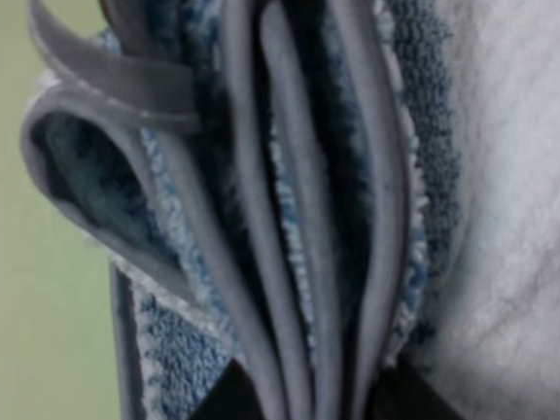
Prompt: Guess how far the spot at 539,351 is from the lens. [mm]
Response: The camera is 110 millimetres from the spot at 539,351.

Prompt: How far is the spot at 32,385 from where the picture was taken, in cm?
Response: About 21.2 centimetres from the camera.

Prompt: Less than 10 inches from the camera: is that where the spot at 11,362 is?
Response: yes

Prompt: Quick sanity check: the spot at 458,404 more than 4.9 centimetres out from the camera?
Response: yes

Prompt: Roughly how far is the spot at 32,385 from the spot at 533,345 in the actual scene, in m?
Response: The distance is about 0.173 metres.

